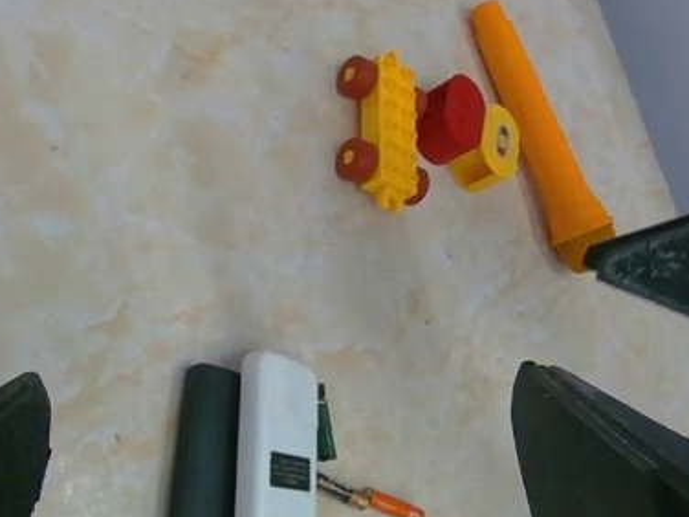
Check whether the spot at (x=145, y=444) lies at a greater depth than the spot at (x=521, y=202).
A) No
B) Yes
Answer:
A) No
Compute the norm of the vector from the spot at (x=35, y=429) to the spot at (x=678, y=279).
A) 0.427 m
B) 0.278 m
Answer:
B) 0.278 m
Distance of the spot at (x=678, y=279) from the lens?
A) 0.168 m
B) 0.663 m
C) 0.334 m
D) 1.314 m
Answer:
C) 0.334 m
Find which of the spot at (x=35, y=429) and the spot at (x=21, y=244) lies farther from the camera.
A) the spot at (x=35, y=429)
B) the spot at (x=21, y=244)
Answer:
B) the spot at (x=21, y=244)
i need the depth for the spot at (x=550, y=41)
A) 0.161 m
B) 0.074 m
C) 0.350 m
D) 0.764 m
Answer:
D) 0.764 m
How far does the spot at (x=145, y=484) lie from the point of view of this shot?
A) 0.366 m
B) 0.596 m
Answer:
A) 0.366 m
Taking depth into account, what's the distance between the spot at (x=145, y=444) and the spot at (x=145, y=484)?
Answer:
0.019 m
